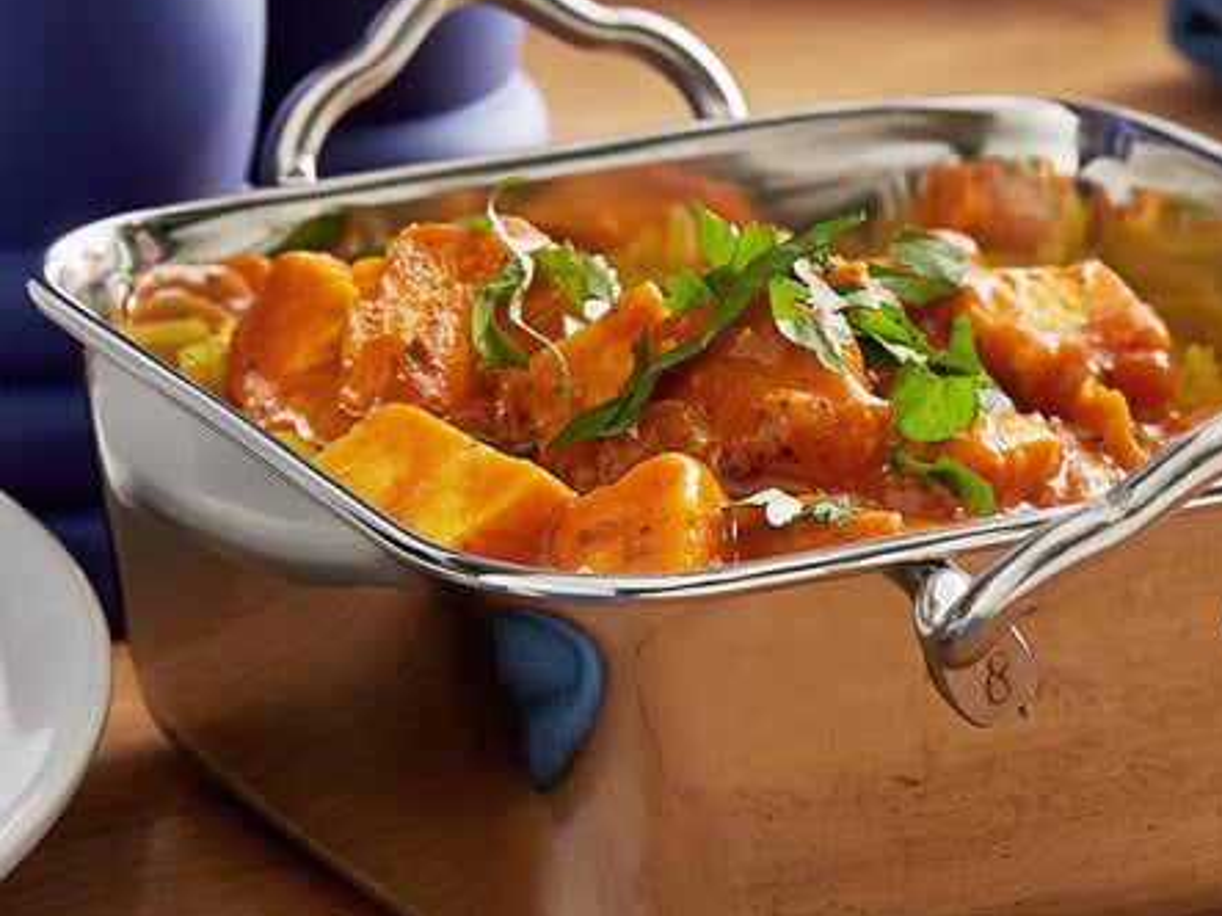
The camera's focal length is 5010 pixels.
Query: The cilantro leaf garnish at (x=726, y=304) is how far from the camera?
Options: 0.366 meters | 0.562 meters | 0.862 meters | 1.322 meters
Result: 0.562 meters
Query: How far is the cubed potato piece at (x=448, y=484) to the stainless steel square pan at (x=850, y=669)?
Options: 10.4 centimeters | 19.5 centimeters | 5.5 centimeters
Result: 5.5 centimeters
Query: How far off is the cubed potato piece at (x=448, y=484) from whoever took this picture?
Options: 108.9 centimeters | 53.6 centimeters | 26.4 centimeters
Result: 53.6 centimeters
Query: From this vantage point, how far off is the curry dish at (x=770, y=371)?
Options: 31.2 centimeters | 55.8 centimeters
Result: 55.8 centimeters
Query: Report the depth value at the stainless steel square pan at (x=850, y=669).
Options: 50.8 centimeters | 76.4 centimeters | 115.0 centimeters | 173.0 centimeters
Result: 50.8 centimeters
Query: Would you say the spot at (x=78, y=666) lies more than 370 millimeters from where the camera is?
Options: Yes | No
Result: Yes
